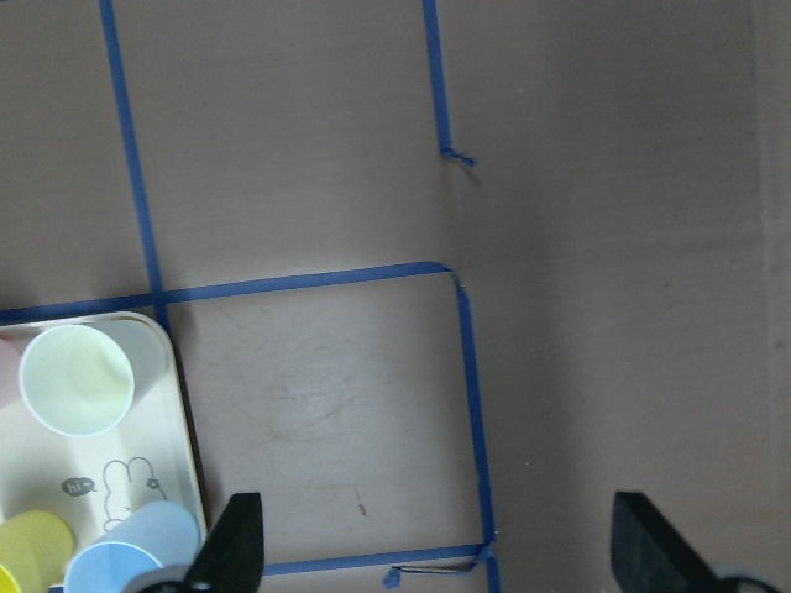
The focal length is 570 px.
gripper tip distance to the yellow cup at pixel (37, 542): 416 millimeters
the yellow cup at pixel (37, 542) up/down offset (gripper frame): down: 158 millimeters
